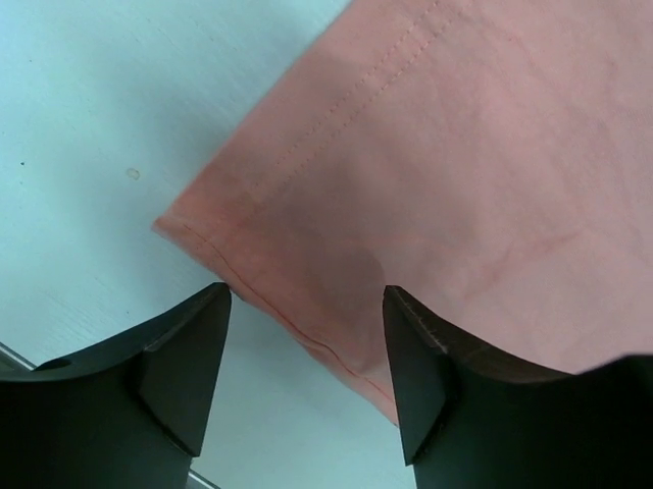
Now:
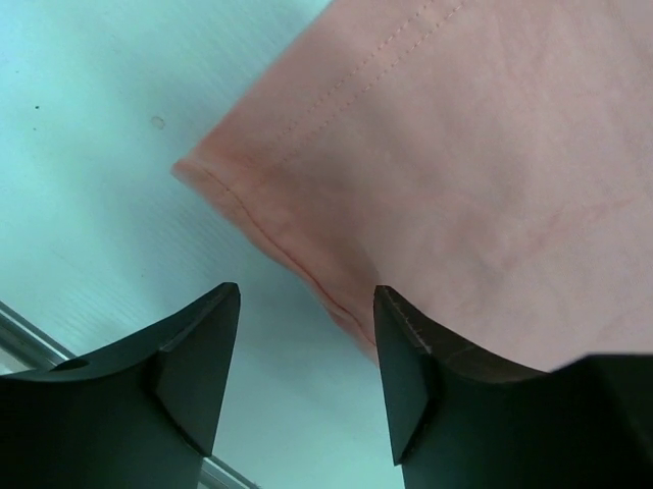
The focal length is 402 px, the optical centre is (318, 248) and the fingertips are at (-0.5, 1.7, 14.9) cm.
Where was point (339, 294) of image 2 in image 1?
[313, 331]
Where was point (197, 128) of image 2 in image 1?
[174, 186]
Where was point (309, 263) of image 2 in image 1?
[283, 305]
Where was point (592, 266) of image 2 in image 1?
[547, 295]
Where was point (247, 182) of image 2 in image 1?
[224, 233]
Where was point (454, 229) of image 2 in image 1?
[416, 265]
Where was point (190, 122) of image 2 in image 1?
[167, 180]
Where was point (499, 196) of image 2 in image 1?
[453, 234]
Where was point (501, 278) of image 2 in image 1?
[463, 308]
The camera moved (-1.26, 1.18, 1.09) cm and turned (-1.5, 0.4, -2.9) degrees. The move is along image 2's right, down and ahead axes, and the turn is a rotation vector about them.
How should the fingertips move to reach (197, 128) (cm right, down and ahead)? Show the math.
Match in image 1: (174, 186)
Lens distortion: small
With the camera's turn undone = (174, 186) rotated by (1.5, -0.4, 2.9) degrees = (174, 168)
Shift in y = 168 - 128 = 40 px
Pixels from centre = 168 - 248 = -80 px
Depth = (focal length * move down - pixels from centre * move ahead) / shift = (402 * 1.18 - (-80) * 1.09) / 40 = (474.36 - (-87.2)) / 40 = 561.56 / 40 = 14.0 cm
Right of the camera = (x - centre x) * depth / focal length = (197 - 318) * 14.0 / 402 = -4.2 cm
Down from the camera = (y - centre y) * depth / focal length = (128 - 248) * 14.0 / 402 = -4.2 cm
From the fingertips = (right, down, depth) - fingertips = (-4.2, -4.2, 14.0) - (-0.5, 1.7, 14.9) = (-3.7, -5.9, -0.9) cm
Is that point where the fingertips would close? no
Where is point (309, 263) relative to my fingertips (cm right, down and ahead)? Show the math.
Match in image 1: (283, 305)
Lens distortion: small
With the camera's turn undone = (283, 305) rotated by (1.5, -0.4, 2.9) degrees = (278, 292)
Shift in x = 278 - 309 = -31 px
Pixels from centre = 278 - 318 = -40 px
Depth = (focal length * move right - pixels from centre * move ahead) / shift = (402 * (-1.26) - (-40) * 1.09) / (-31) = (-506.52 - (-43.6)) / (-31) = -462.92 / (-31) = 14.9 cm
Right of the camera = (x - centre x) * depth / focal length = (309 - 318) * 14.9 / 402 = -0.3 cm
Down from the camera = (y - centre y) * depth / focal length = (263 - 248) * 14.9 / 402 = 0.6 cm
From the fingertips = (right, down, depth) - fingertips = (-0.3, 0.6, 14.9) - (-0.5, 1.7, 14.9) = (0.2, -1.1, 0.0) cm
Is that point where the fingertips would close? maybe
